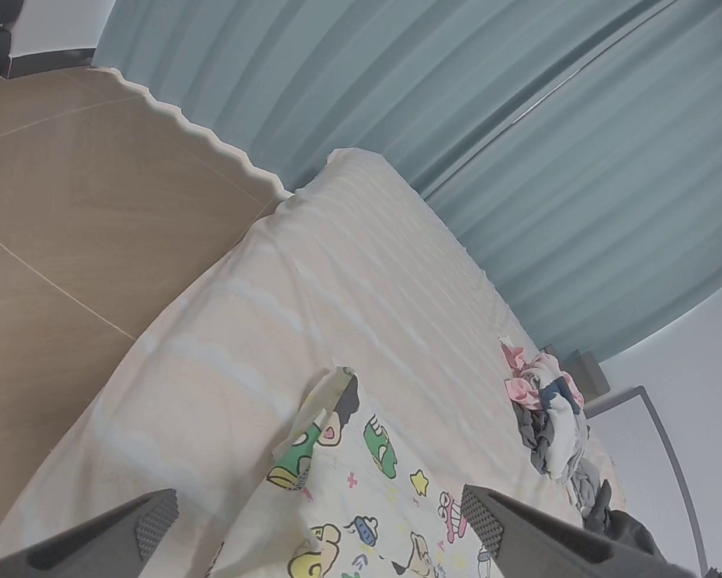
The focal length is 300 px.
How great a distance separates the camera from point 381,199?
0.717 metres

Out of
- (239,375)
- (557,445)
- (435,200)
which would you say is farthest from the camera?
(435,200)

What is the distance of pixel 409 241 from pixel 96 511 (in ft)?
2.163

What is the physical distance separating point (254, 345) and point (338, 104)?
124.1 cm

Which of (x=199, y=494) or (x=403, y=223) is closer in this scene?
(x=199, y=494)

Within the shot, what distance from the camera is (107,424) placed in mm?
115

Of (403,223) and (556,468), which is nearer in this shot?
(556,468)

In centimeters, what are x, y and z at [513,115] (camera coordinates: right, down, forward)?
(60.6, -69.5, 108.7)

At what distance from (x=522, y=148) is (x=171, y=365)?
1.435 m

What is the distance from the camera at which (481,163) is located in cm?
122.8

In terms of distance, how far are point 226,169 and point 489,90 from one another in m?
1.087

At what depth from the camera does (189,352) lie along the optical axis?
6.82 inches

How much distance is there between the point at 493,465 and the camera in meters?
0.356

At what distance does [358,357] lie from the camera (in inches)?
11.11

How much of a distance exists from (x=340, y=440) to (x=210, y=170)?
121.6 cm

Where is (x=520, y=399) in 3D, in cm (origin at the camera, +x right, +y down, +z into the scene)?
(34.2, 21.8, 57.6)

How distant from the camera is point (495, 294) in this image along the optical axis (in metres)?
1.165

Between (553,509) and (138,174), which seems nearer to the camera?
(553,509)

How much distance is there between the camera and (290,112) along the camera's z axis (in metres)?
1.184

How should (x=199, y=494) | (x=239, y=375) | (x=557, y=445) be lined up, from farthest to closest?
(x=557, y=445) → (x=239, y=375) → (x=199, y=494)

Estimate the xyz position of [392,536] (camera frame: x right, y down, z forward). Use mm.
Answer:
(24, 145, 144)

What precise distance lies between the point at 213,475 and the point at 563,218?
5.361 ft

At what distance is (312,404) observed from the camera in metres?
0.187
